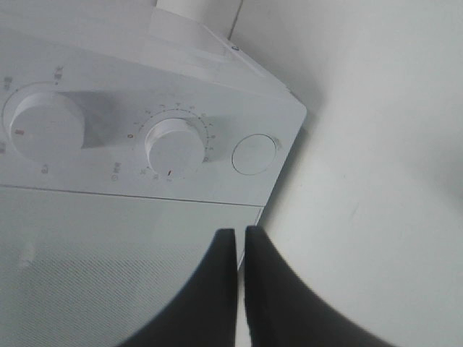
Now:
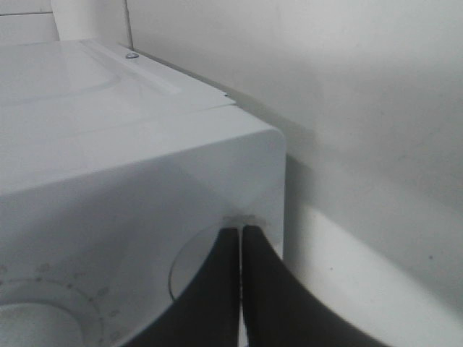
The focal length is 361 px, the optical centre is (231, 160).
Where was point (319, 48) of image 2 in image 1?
[336, 81]
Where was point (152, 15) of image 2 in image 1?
[254, 29]
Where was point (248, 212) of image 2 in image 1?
[277, 137]
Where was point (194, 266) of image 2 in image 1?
[246, 148]
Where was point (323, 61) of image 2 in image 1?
[336, 87]
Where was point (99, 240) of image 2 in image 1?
[223, 115]
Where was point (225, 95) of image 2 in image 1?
[286, 87]
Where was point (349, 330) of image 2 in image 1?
on the gripper
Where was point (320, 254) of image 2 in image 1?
[298, 178]
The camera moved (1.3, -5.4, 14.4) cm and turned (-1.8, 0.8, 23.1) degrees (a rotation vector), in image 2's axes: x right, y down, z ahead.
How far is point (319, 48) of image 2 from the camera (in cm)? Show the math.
In image 1: (336, 81)
Lens distortion: small
Without the rotation = (336, 81) rotated by (1.8, -0.8, -23.1) degrees = (290, 35)
Shift in x = 290 - 319 = -29 px
Pixels from centre = 290 - 231 = 59 px
Depth = (focal length × move right - pixels from centre × move ahead) / shift = (361 × 1.3 - 59 × 14.4) / (-29) = (469.3 - 849.6) / (-29) = -380.3 / (-29) = 13.1 cm
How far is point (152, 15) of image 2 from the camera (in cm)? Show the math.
In image 1: (254, 29)
Lens distortion: small
Without the rotation = (254, 29) rotated by (1.8, -0.8, -23.1) degrees = (193, 19)
Shift in x = 193 - 152 = 41 px
Pixels from centre = 193 - 231 = -38 px
Depth = (focal length × move right - pixels from centre × move ahead) / shift = (361 × 1.3 - (-38) × 14.4) / 41 = (469.3 - (-547.2)) / 41 = 1016.5 / 41 = 24.8 cm
